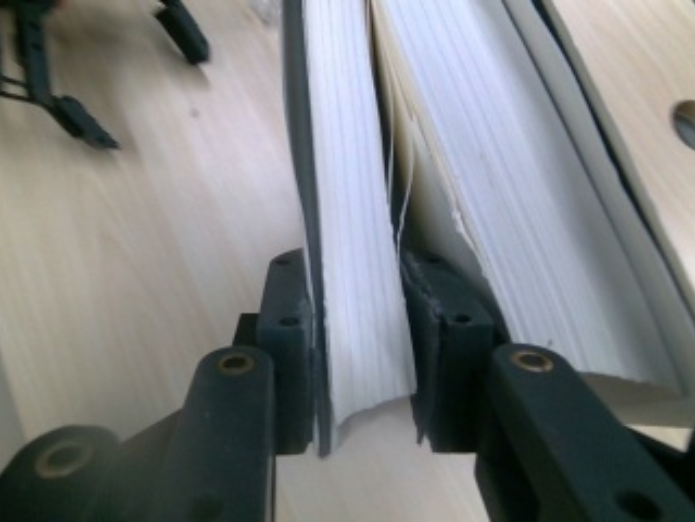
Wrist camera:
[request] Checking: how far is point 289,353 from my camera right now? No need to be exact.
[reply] 76 mm.
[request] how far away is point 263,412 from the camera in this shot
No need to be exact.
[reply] 59 mm.
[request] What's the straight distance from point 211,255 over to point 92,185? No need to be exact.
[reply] 85 mm.
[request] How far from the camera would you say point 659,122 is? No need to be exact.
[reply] 390 mm.
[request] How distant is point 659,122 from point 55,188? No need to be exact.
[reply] 442 mm.
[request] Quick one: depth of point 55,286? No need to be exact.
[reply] 254 mm.
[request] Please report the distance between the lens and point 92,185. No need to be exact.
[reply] 275 mm.
